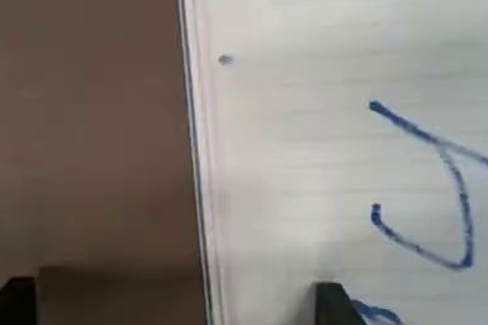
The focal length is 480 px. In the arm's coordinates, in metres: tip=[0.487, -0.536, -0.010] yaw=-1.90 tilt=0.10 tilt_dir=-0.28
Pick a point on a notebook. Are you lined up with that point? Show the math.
Notebook: pixel (393, 66)
Where the gripper would land: (179, 287)
Gap right in the image ≈ 0.062 m
Gap up in the image ≈ 0.069 m
Image right, in the arm's axes = (cos(yaw), sin(yaw)) = (cos(-1.90), sin(-1.90)) = (-0.323, -0.946)
Image up, in the arm's axes = (-sin(yaw), cos(yaw)) = (0.946, -0.323)
Move = gap right · image right + gap up · image up = 0.062 · (-0.323, -0.946) + 0.069 · (0.946, -0.323) = (0.045, -0.081) m
New position = tip + move = (0.487, -0.536) + (0.045, -0.081) = (0.532, -0.617) m
Distance to move = √(0.045² + (-0.081)²) = 0.093 m
Lined up (within 0.02 m)? 0.093 ≥ 0.02, so no
